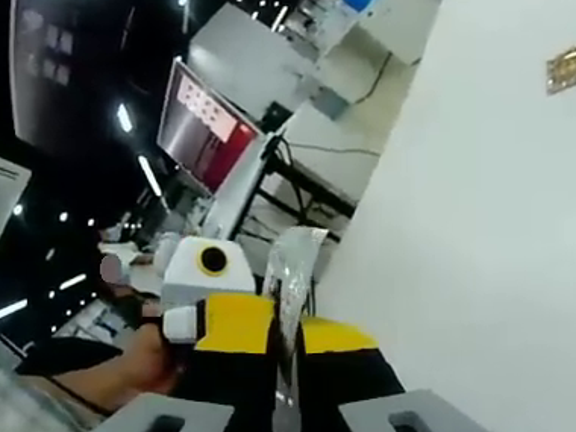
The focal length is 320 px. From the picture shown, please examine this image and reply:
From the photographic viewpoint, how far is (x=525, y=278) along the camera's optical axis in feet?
0.64

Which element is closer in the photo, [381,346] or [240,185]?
[381,346]

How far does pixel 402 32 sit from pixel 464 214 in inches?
110.83

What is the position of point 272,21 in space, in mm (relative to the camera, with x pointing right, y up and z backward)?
(-266, 3260, -4705)

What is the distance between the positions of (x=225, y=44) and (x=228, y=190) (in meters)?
4.38

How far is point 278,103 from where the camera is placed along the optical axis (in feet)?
15.00

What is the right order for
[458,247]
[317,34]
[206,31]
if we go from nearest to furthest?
[458,247] < [317,34] < [206,31]

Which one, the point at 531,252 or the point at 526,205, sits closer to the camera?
the point at 531,252

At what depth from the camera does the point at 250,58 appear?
428.0 centimetres

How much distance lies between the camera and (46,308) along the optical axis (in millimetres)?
4290

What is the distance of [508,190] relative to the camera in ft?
0.83

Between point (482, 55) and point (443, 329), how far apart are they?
41.7 cm

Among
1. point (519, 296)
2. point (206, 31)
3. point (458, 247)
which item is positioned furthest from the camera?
point (206, 31)

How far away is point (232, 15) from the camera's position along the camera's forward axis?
4223 mm

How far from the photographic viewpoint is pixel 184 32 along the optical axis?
393.6 cm

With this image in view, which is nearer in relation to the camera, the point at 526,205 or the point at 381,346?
the point at 526,205

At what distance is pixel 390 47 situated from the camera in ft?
8.75

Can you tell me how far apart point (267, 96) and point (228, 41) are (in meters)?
1.05

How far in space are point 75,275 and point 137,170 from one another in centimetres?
224.0

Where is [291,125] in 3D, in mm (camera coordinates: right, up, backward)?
(25, 586, -2014)

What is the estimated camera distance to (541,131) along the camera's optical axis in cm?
23.6

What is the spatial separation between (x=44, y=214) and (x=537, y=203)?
4532 millimetres

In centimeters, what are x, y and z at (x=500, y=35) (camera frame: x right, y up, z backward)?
(33.9, 27.0, -36.1)
